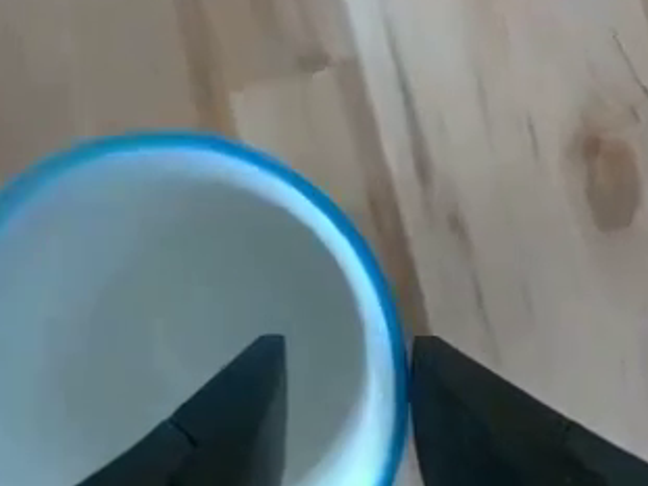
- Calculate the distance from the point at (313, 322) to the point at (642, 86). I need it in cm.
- about 14.8 centimeters
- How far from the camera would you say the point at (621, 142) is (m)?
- about 0.213 meters
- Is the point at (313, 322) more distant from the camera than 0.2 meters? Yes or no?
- no
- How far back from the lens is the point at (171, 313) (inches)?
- about 5.2 inches
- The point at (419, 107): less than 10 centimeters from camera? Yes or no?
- no
